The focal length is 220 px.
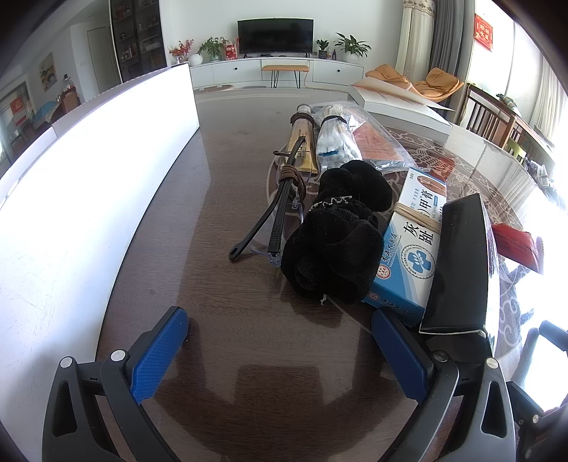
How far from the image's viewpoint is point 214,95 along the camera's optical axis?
1.147 ft

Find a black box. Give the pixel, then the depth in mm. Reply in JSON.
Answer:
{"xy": [462, 267], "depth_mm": 77}

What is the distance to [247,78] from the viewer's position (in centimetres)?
195.2

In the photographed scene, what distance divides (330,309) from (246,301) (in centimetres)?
4.4

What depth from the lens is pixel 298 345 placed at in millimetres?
97

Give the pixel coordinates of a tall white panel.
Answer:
(89, 185)

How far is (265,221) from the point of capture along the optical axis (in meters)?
0.142

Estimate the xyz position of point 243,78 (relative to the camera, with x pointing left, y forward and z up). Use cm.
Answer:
(40.3, 195.4, 192.7)

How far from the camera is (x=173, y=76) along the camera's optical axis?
15.6 centimetres

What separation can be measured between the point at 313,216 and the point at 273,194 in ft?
0.245

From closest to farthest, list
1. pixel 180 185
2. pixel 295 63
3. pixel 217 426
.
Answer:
pixel 217 426 → pixel 180 185 → pixel 295 63

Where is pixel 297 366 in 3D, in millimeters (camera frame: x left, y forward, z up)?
(-9, 91, -57)

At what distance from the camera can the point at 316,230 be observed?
3.50 inches

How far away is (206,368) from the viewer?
90 millimetres

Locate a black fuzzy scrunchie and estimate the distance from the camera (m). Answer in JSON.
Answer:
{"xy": [337, 242], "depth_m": 0.085}

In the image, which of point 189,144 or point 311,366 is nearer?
point 311,366

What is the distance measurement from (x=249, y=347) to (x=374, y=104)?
38.3cm

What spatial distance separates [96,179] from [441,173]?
1.028 ft

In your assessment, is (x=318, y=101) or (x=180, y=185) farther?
(x=318, y=101)

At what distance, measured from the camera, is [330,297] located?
11.2cm
